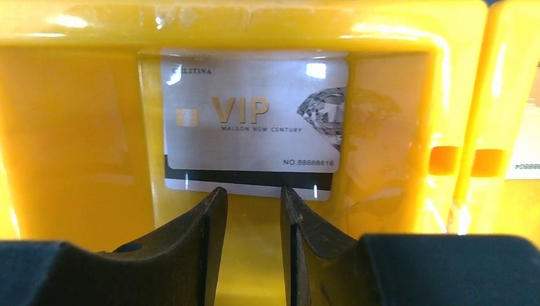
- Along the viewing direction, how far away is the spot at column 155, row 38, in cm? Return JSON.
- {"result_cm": 8.6}
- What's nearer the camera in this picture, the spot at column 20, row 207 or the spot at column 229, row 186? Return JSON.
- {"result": "spot at column 20, row 207"}
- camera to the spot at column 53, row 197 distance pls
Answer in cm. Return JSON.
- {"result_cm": 10.9}
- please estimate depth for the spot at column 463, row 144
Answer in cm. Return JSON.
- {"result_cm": 9.1}
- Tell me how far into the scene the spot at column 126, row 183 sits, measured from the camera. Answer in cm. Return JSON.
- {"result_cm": 14.0}
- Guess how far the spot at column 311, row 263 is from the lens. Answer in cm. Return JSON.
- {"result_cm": 6.4}
